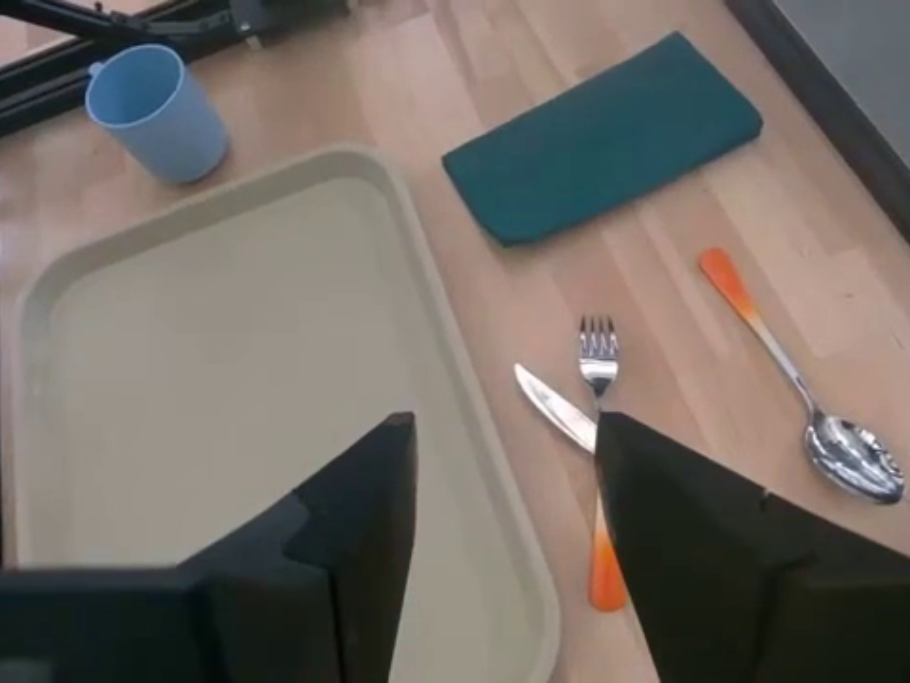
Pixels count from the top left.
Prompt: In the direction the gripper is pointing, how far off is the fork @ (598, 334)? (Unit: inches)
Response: 12 inches or so.

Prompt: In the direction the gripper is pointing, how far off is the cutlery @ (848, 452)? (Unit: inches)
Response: 9 inches or so.

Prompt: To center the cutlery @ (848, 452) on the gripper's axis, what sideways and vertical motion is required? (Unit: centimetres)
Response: It's 24 centimetres to the right and 14 centimetres down in the gripper's frame.

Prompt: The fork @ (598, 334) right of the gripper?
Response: Yep

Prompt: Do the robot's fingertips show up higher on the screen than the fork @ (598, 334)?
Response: Nope.

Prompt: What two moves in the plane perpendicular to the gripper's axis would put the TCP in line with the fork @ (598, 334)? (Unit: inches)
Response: To center the fork @ (598, 334) on the tool axis, the gripper moves 4 inches to the right and 4 inches down.

